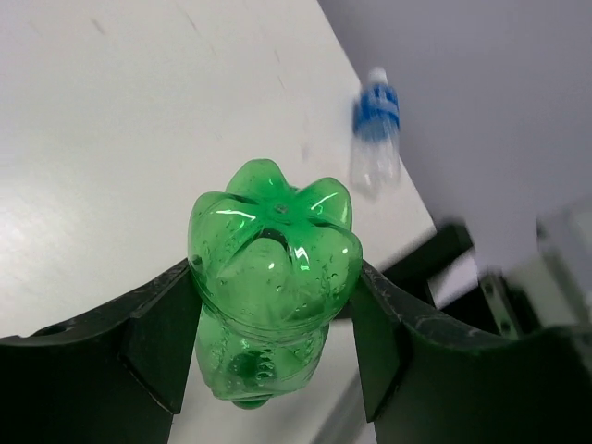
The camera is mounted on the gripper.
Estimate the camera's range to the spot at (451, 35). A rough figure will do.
Looks like 57 cm.
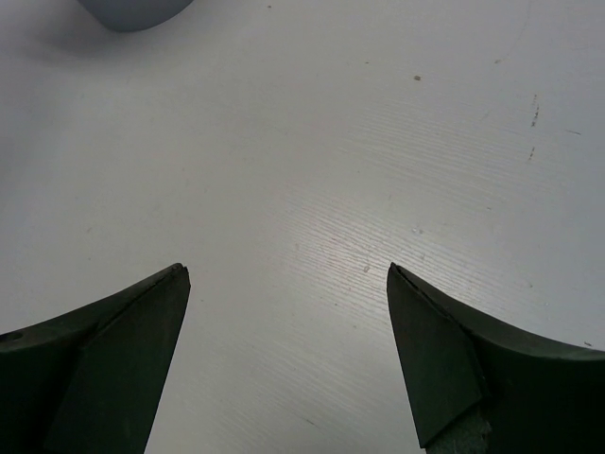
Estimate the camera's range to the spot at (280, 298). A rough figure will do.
Looks like 32 cm.
